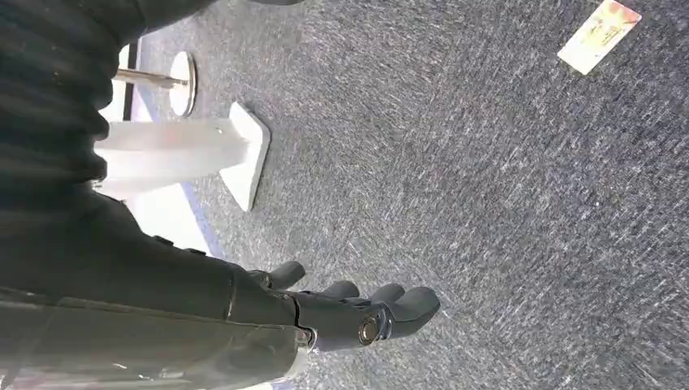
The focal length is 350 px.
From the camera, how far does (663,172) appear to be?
500 mm

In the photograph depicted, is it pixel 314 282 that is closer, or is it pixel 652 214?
pixel 652 214

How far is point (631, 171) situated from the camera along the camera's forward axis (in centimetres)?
52.7

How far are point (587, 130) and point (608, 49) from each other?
0.407ft

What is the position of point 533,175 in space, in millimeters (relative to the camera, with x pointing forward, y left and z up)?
(630, -339, 40)

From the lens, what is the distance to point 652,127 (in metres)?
0.507

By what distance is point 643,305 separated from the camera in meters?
0.524

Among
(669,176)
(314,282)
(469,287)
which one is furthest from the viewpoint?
(314,282)

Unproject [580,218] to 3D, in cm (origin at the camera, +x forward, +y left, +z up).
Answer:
(57.9, -39.1, -3.6)

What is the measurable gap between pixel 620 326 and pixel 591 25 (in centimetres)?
47.8

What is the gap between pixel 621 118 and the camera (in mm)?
533

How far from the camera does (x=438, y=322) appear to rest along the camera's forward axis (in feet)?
2.594

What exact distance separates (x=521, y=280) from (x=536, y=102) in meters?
0.326

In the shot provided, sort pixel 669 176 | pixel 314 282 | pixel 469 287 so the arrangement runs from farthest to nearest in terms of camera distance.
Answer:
1. pixel 314 282
2. pixel 469 287
3. pixel 669 176

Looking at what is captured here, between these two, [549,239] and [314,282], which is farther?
[314,282]

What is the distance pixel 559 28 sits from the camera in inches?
23.11

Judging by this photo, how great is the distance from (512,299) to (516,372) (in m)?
0.140

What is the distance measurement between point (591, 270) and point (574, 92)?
11.66 inches

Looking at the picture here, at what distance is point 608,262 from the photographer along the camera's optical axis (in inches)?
21.77

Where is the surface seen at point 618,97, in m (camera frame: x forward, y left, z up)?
(0.535, -0.421, 0.153)

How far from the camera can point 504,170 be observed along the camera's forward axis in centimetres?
66.8

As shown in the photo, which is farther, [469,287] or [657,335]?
[469,287]

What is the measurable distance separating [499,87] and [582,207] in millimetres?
263
